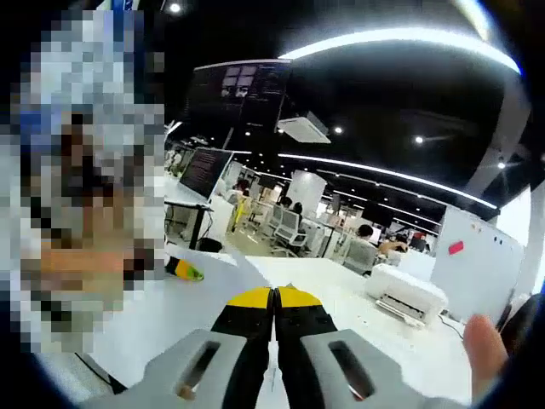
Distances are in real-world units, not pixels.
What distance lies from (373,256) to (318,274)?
1.72 meters

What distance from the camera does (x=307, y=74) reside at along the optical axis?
2.06m

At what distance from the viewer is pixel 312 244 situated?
3629 millimetres

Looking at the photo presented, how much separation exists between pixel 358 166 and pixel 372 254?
9.342 feet

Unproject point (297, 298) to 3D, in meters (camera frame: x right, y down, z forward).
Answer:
(0.014, 0.051, 0.091)

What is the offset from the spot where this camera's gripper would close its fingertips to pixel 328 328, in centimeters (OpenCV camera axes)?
(1.3, -0.1, -6.4)

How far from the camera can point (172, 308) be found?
0.27 metres

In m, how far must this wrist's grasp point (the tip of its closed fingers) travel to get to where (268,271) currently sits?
0.57

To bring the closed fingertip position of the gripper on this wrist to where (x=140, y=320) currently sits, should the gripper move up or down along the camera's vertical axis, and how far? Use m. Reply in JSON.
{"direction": "down", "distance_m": 0.137}

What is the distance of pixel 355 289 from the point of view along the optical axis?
732 millimetres

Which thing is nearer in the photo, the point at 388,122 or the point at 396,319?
the point at 396,319

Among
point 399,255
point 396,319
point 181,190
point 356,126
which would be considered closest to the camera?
point 396,319

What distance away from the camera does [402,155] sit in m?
2.90

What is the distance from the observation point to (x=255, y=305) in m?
0.09

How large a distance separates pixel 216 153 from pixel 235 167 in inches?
182.67

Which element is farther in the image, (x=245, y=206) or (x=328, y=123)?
(x=328, y=123)

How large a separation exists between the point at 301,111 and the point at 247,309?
3.46m

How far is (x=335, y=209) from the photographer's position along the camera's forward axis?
373.1 centimetres

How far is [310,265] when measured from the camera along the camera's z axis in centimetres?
91.5

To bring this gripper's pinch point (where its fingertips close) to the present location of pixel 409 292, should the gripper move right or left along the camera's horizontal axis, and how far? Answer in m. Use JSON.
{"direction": "right", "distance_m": 0.580}

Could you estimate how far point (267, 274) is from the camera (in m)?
0.62

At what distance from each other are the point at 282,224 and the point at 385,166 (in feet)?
9.72

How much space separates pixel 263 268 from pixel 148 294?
45.6cm

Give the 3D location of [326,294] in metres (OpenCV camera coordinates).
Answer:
(0.203, 0.328, 0.598)

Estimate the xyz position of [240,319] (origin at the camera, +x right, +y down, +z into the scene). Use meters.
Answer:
(-0.015, 0.053, 0.071)

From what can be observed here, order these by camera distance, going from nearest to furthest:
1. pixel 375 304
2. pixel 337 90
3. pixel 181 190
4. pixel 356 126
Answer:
1. pixel 375 304
2. pixel 181 190
3. pixel 337 90
4. pixel 356 126

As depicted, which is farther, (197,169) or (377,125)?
(377,125)
